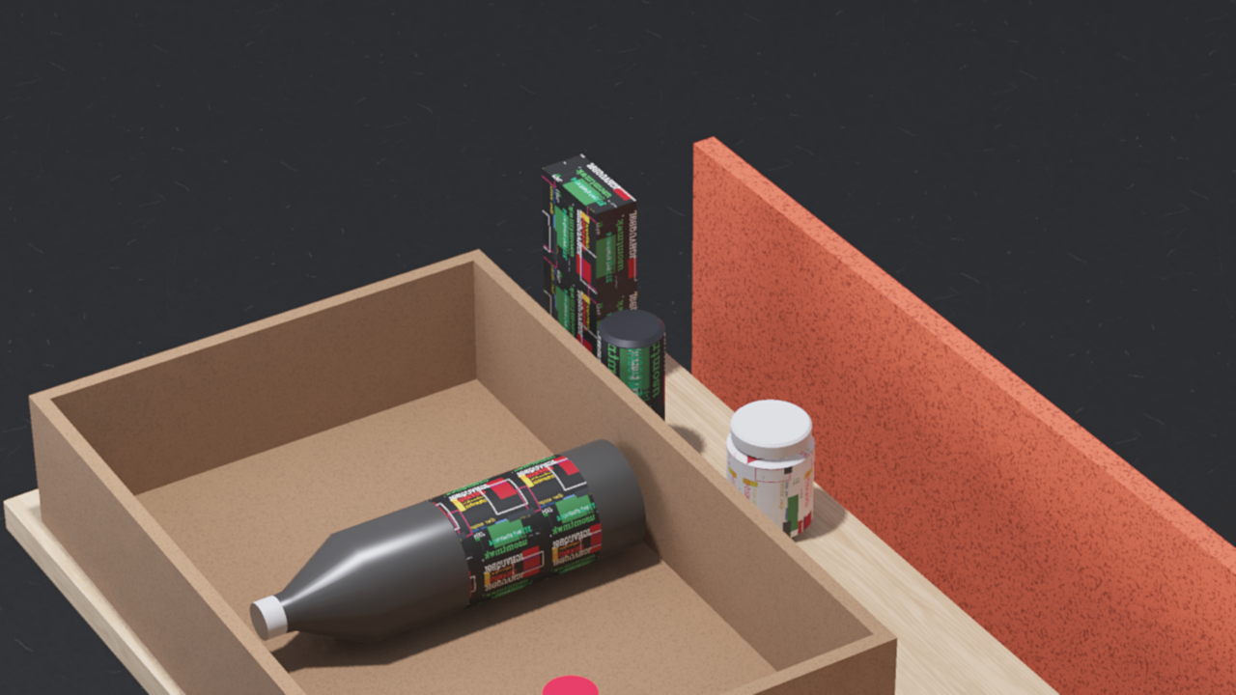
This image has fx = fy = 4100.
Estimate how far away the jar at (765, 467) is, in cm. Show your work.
Physical span: about 6.7 cm
Opposite edges: (727, 467), (813, 469)
Apparent span = sqrt((813 - 727)^2 + (469 - 467)^2) = 86 px
Distance = focal length * physical span / apparent span = 4100 * 6.7 / 86 = 319.4 cm
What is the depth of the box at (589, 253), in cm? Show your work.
Physical span: about 15.7 cm
Opposite edges: (588, 160), (591, 352)
Apparent span = sqrt((591 - 588)^2 + (352 - 160)^2) = 192 px
Distance = focal length * physical span / apparent span = 4100 * 15.7 / 192 = 335.3 cm
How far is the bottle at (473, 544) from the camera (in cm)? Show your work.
Physical span: about 31.8 cm
Opposite edges: (253, 623), (639, 485)
Apparent span = sqrt((639 - 253)^2 + (623 - 485)^2) = 410 px
Distance = focal length * physical span / apparent span = 4100 * 31.8 / 410 = 318.0 cm
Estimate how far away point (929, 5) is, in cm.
525.8
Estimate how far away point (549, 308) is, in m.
3.377
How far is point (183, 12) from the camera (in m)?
5.250
